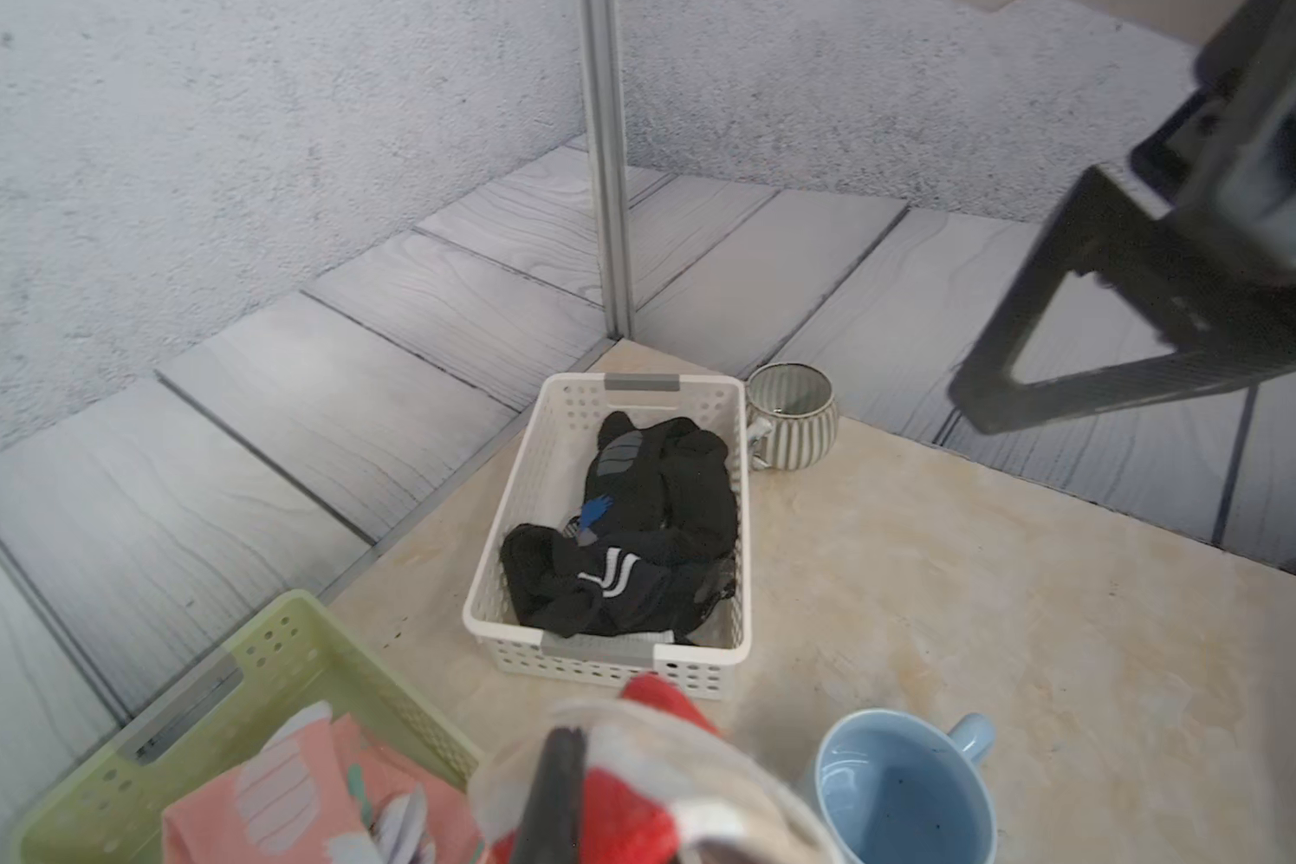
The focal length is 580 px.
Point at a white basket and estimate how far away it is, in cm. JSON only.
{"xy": [574, 398], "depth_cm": 61.6}
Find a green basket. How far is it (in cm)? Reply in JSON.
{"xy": [89, 838], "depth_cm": 38.7}
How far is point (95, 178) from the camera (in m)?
0.370
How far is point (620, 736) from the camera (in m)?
0.093
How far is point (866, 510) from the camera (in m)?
0.554
